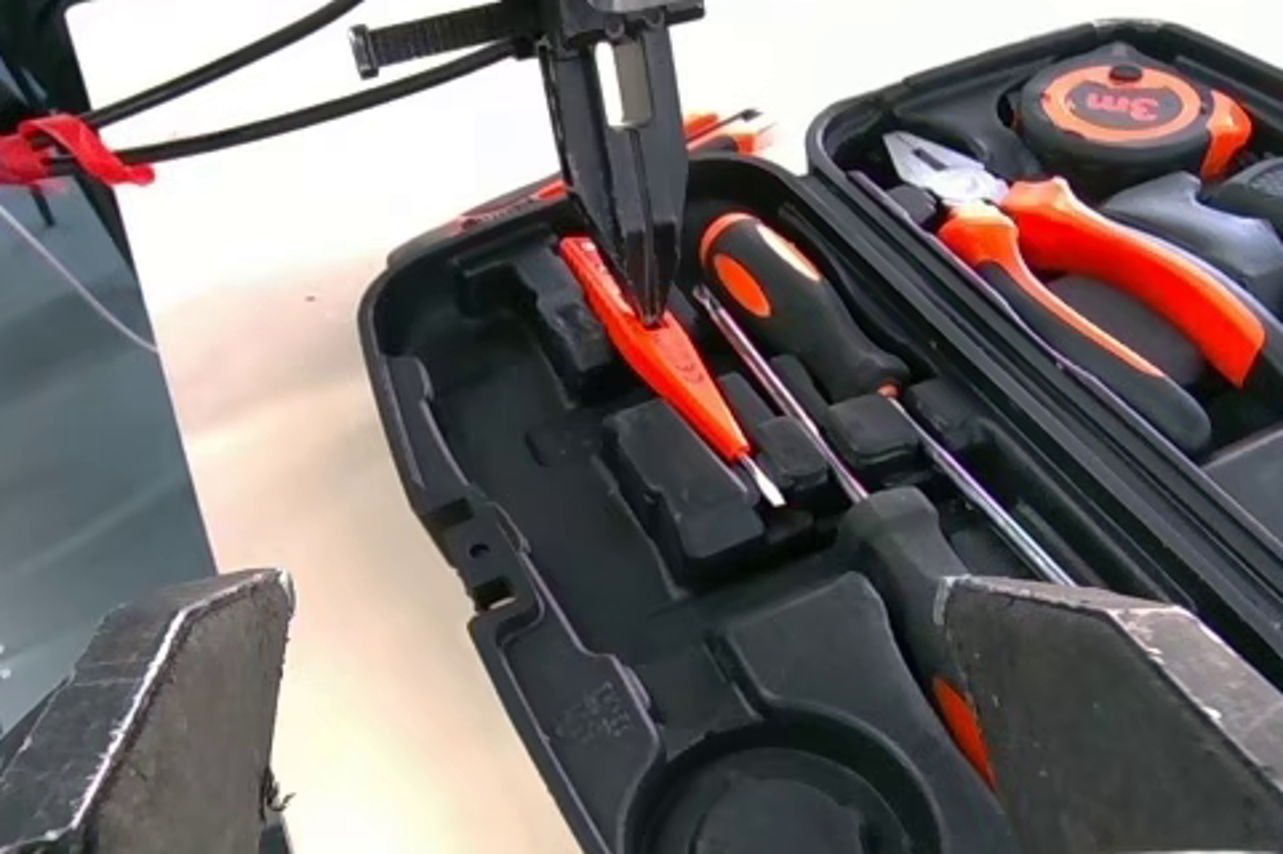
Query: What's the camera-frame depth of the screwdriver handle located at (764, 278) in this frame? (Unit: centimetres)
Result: The camera is 28.4 cm from the screwdriver handle located at (764, 278).
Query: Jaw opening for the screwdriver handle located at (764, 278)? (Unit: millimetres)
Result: Roughly 22 mm.
